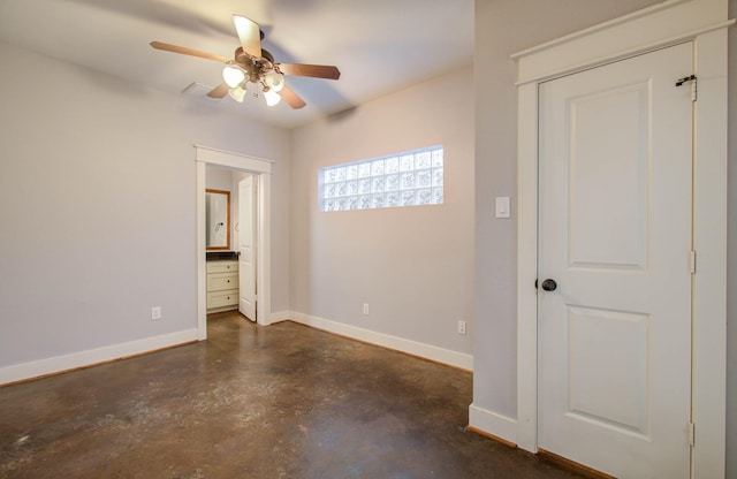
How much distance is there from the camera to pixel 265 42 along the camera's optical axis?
2400 mm

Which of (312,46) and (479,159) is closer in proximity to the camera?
(479,159)

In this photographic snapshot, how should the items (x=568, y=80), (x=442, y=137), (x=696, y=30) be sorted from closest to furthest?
1. (x=696, y=30)
2. (x=568, y=80)
3. (x=442, y=137)

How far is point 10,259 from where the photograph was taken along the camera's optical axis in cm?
250

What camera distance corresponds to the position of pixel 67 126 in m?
2.75

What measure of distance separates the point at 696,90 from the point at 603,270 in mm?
822

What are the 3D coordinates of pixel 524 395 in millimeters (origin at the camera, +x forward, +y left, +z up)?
(1718, -844, -844)

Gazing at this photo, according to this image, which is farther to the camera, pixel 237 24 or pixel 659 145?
pixel 237 24

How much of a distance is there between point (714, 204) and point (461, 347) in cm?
199

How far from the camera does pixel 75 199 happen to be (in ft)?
9.12

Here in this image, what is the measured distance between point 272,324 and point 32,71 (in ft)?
10.9

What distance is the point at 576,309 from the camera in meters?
1.60

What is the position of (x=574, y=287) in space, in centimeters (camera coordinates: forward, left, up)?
(160, -104, -24)

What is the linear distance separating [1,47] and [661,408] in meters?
4.79

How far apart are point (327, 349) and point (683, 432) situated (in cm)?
264

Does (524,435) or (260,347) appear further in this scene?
(260,347)

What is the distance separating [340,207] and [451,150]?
61.3 inches

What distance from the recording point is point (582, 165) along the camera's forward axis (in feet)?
5.16

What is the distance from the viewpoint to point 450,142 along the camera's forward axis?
290 cm

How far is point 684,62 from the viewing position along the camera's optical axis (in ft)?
4.39

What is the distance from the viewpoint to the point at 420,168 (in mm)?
3188

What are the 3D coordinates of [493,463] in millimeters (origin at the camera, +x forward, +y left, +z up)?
(1617, -636, -1140)

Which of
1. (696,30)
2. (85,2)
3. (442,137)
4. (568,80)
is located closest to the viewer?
(696,30)
